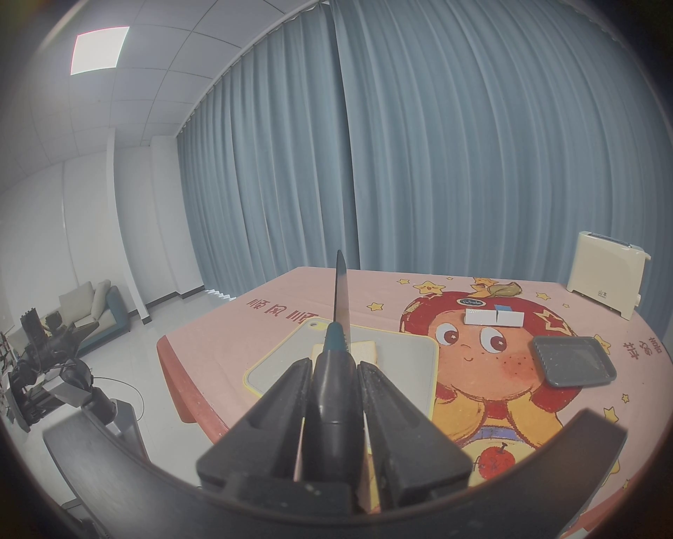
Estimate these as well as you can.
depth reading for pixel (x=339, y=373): 74 millimetres
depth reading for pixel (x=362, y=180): 995 millimetres
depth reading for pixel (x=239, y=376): 239 millimetres
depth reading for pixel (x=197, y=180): 2006 millimetres
